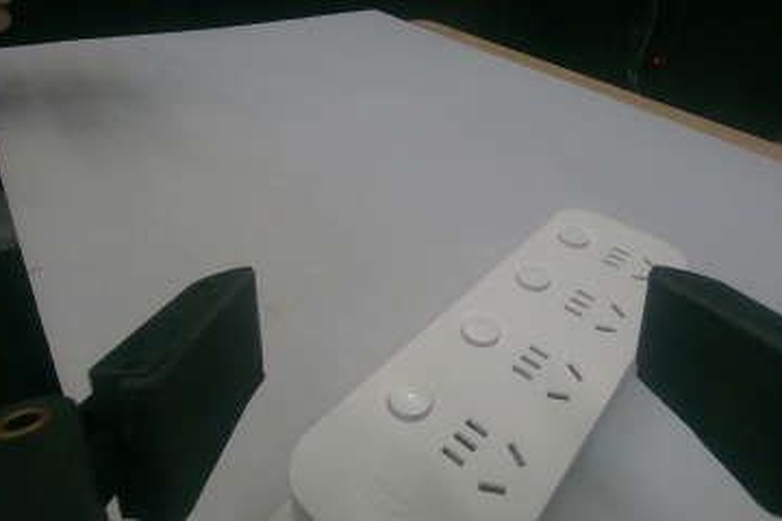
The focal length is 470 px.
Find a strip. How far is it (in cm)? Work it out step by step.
Location: (505, 370)
Opposite edges: (438, 320), (567, 467)
Size in the image = √((567 - 438)² + (467 - 320)²) = 196 px
Real size ≈ 6.7 cm
Distance = focal length · real size / size in the image = 470 · 6.7 / 196 = 16.1 cm
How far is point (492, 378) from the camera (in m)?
0.163
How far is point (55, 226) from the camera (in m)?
0.264
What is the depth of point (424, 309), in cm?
23.2
